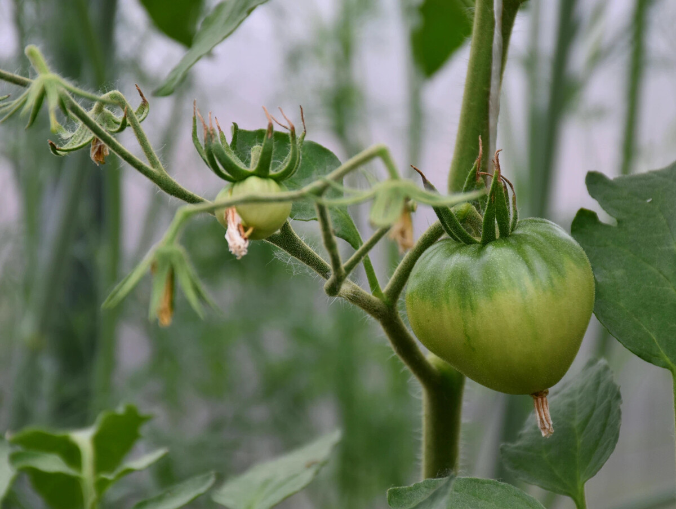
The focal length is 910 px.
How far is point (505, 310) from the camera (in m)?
0.241
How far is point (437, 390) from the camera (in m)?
0.292
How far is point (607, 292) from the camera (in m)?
0.278
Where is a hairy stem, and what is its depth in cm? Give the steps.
Position in the image: (130, 157)
Edge pixels: (61, 96), (202, 202)
Size in the image = √((202 − 61)² + (202 − 96)²) = 176 px
Actual size ≈ 4.7 cm
Distance = focal length × actual size / size in the image = 910 × 4.7 / 176 = 24.3 cm
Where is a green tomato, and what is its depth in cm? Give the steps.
Position in the image: (504, 305)
Edge pixels: (407, 310), (594, 300)
Size in the image = √((594 − 407)² + (310 − 300)²) = 187 px
Actual size ≈ 5.0 cm
Distance = focal length × actual size / size in the image = 910 × 5.0 / 187 = 24.3 cm
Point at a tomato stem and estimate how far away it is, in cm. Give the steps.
Position in the image: (442, 421)
Edge pixels: (438, 476), (445, 361)
Size in the image = √((445 − 438)² + (476 − 361)²) = 115 px
Actual size ≈ 3.7 cm
Distance = focal length × actual size / size in the image = 910 × 3.7 / 115 = 29.3 cm
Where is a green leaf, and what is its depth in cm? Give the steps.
Position in the image: (304, 177)
Edge pixels: (239, 129), (361, 238)
Size in the image = √((361 − 239)² + (238 − 129)²) = 164 px
Actual size ≈ 5.2 cm
Distance = focal length × actual size / size in the image = 910 × 5.2 / 164 = 28.9 cm
